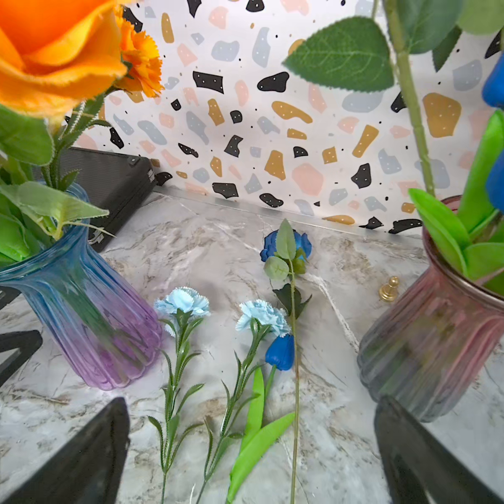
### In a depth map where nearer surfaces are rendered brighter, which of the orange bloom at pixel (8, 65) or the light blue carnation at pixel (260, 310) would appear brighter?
the orange bloom

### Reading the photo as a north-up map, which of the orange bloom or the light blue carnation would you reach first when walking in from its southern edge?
the light blue carnation

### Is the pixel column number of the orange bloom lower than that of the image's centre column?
yes

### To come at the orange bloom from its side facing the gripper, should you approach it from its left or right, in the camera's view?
right

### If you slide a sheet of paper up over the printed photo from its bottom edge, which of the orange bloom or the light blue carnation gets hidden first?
the light blue carnation

